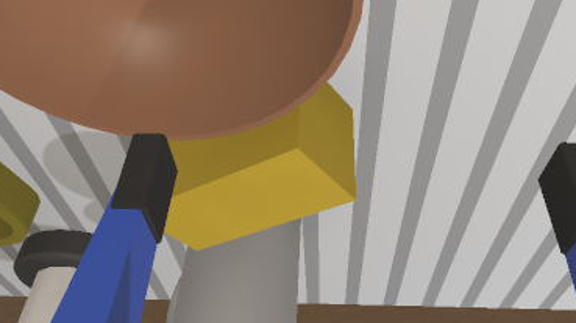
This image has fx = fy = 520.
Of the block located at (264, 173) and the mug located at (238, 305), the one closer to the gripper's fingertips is the block.
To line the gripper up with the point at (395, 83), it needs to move 2.7cm right.
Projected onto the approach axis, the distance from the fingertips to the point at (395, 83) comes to 9.8cm.
